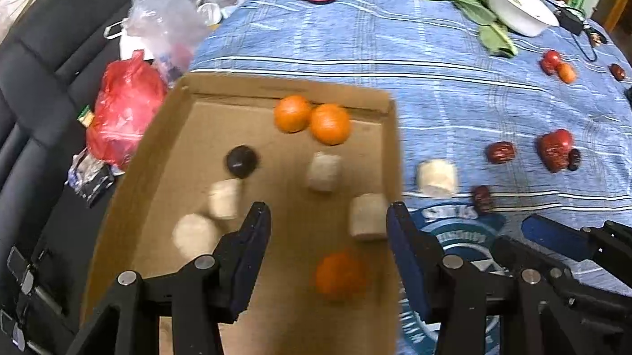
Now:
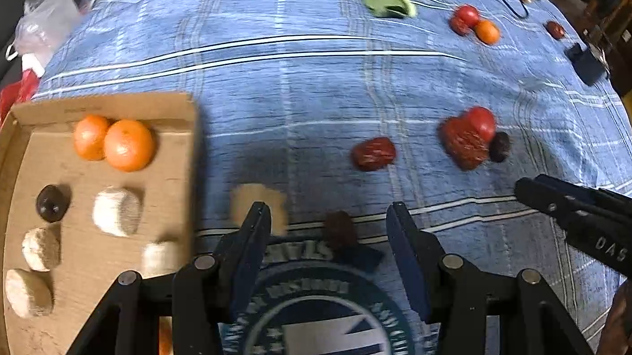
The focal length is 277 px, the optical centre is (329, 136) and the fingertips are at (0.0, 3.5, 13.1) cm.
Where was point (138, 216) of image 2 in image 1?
[340, 179]
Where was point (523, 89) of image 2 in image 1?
[591, 119]
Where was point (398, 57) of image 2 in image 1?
[512, 88]
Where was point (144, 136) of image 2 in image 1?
[345, 118]
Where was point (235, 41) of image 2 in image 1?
[404, 60]
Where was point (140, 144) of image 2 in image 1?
[343, 124]
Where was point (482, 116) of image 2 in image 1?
[564, 136]
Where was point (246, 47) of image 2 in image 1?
[413, 66]
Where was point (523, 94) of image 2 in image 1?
[590, 124]
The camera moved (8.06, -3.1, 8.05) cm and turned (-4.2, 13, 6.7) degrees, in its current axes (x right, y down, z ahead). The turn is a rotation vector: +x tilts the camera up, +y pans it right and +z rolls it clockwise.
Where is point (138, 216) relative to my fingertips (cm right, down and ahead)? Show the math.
In image 1: (340, 179)
Lens distortion: too large to triangulate
Depth by eye ≈ 13.9 cm
Right of the camera ≈ -12.1 cm
Down from the camera ≈ 5.1 cm
Offset = (right, down, depth) − fingertips = (-12.1, 5.1, 13.9) − (0.0, 3.5, 13.1) = (-12.1, 1.6, 0.8) cm
Is that point where the fingertips would close? no
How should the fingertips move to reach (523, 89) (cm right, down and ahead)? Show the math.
In image 1: (591, 119)
Lens distortion: too large to triangulate
Depth by eye ≈ 21.9 cm
Right of the camera ≈ 19.1 cm
Down from the camera ≈ -4.6 cm
Offset = (right, down, depth) − fingertips = (19.1, -4.6, 21.9) − (0.0, 3.5, 13.1) = (19.1, -8.1, 8.8) cm
Is that point where the fingertips would close? no
